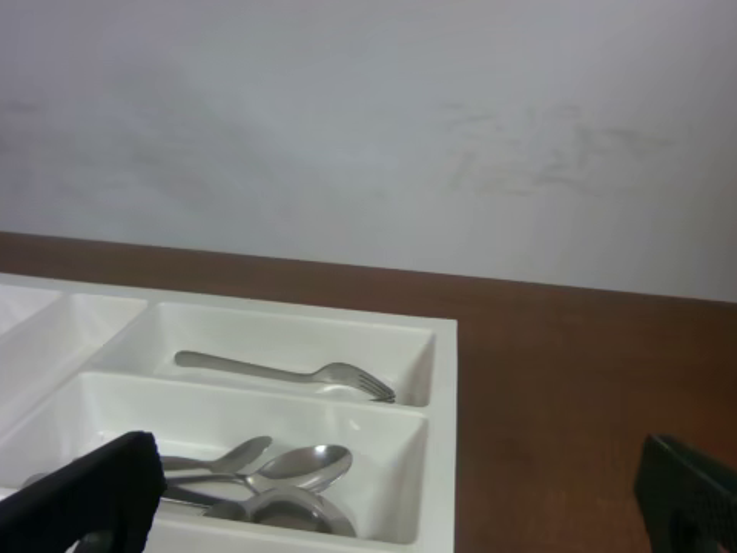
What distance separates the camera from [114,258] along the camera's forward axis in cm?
63.4

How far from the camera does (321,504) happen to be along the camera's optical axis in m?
0.299

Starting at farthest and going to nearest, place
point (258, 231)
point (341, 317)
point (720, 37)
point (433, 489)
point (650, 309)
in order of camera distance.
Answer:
point (258, 231) → point (650, 309) → point (720, 37) → point (341, 317) → point (433, 489)

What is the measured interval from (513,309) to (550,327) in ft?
0.157

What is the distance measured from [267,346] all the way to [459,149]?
31.1 cm

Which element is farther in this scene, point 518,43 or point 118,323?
point 518,43

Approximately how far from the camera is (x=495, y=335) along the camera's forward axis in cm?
49.8

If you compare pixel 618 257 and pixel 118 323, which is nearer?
pixel 118 323

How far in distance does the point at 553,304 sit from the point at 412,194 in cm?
21.0

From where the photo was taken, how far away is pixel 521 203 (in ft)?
1.913

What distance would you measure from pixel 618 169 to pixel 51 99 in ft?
2.234

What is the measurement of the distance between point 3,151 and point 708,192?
867mm

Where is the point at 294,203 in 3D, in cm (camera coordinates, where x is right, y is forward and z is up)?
(-9.2, 63.1, 9.2)

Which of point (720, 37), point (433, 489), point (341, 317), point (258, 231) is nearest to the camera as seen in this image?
point (433, 489)

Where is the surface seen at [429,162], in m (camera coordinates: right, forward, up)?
(0.072, 0.580, 0.134)

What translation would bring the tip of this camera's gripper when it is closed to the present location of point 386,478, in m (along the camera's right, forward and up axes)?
(0.007, 0.234, -0.099)

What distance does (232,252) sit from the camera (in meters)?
0.672

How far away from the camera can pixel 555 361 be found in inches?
18.14

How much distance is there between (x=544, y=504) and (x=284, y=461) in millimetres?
168

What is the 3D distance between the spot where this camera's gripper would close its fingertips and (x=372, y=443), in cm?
24.9

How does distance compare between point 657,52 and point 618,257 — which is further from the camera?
point 618,257

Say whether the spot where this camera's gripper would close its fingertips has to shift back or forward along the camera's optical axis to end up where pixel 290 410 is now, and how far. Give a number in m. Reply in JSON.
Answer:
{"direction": "forward", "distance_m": 0.241}

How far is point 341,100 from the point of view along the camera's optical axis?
1.866 ft

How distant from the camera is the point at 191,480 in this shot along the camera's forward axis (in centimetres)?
31.9

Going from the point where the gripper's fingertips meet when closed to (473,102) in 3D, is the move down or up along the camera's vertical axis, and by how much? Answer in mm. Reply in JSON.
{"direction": "up", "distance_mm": 227}

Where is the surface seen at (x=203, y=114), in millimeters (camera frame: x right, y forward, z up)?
(-196, 602, 193)

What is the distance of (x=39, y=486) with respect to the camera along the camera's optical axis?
2.87 inches
